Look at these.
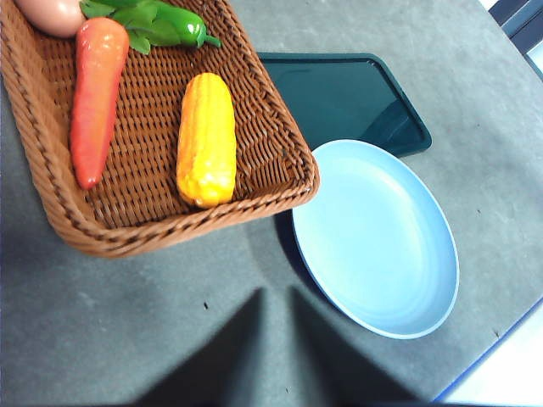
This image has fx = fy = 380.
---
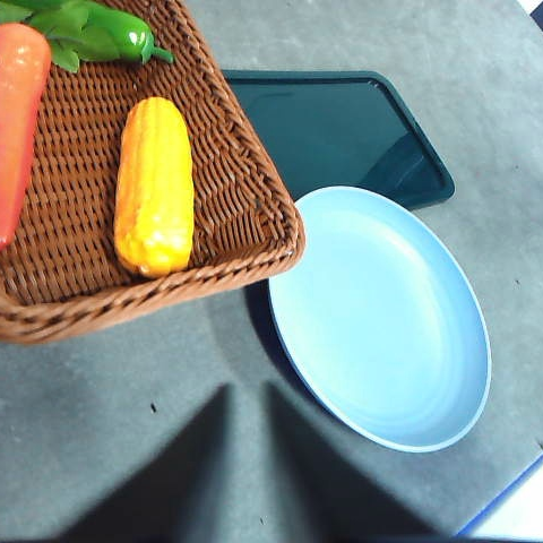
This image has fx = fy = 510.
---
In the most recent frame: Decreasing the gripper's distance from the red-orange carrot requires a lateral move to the left.
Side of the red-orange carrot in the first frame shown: left.
